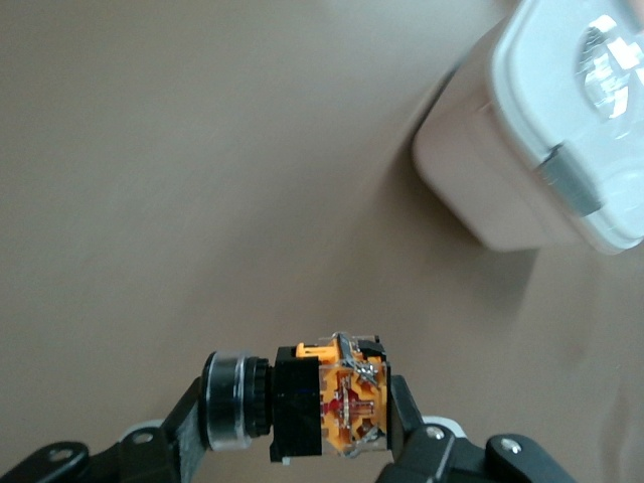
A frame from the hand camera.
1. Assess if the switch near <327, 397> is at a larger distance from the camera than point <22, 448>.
Nope
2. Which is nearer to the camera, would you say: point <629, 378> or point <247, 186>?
Point <247, 186>
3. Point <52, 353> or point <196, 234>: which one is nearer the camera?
Point <52, 353>
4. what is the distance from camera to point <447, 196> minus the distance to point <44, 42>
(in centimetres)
15.1 centimetres
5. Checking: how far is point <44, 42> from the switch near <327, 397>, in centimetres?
33.0 centimetres
